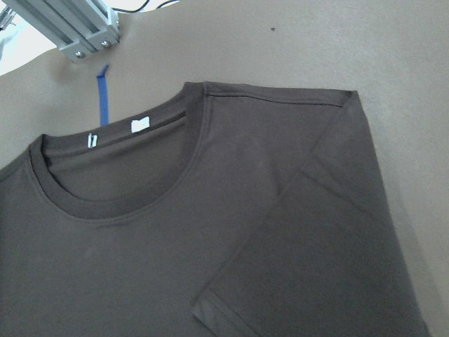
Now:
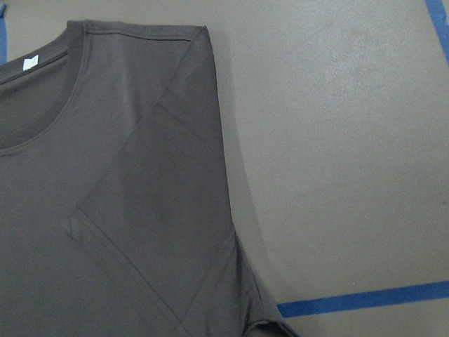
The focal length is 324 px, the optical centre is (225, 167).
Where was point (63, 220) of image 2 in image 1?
[190, 305]
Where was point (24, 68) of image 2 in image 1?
[133, 130]
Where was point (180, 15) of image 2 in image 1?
[316, 79]
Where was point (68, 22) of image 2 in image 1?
[185, 83]
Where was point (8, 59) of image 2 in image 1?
[110, 119]
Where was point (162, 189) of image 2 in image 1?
[318, 271]
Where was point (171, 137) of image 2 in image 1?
[323, 210]
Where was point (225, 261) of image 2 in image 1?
out of view
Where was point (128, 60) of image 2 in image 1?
[259, 124]
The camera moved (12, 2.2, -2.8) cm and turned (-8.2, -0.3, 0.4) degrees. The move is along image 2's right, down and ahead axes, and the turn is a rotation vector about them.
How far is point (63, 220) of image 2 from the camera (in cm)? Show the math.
In image 1: (190, 305)
Lens distortion: small
Without the rotation = (190, 305) rotated by (8.2, 0.3, -0.4) degrees = (194, 253)
Parallax in x = 194 − 63 = 131 px
Pixels from centre = 194 − 225 = -31 px
Depth = (focal length × move right − pixels from centre × move ahead) / parallax = (324 × 12 − (-31) × (-2.8)) / 131 = (3888 − 86.8) / 131 = 3801.2 / 131 = 29.0 cm
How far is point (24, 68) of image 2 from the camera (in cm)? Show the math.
In image 1: (133, 130)
Lens distortion: small
Without the rotation = (133, 130) rotated by (8.2, 0.3, -0.4) degrees = (132, 83)
Parallax in x = 132 − 24 = 108 px
Pixels from centre = 132 − 225 = -93 px
Depth = (focal length × move right − pixels from centre × move ahead) / parallax = (324 × 12 − (-93) × (-2.8)) / 108 = (3888 − 260.4) / 108 = 3627.6 / 108 = 33.6 cm
